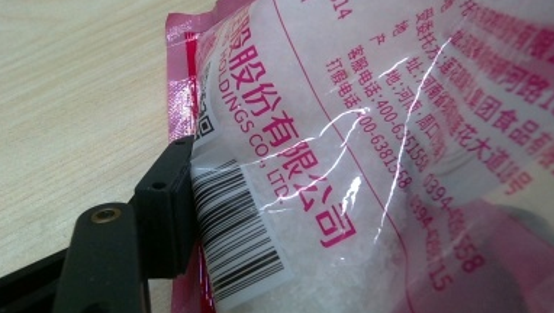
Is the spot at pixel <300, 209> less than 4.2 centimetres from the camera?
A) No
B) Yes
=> A) No
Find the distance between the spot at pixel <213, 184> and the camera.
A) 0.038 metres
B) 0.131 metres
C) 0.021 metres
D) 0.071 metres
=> D) 0.071 metres
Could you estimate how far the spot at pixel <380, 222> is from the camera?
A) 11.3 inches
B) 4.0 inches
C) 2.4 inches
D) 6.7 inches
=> C) 2.4 inches
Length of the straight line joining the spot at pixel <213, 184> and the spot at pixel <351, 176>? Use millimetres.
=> 30 millimetres.
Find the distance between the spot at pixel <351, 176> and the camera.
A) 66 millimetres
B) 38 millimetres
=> A) 66 millimetres
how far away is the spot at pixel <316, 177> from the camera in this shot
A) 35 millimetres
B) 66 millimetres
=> B) 66 millimetres
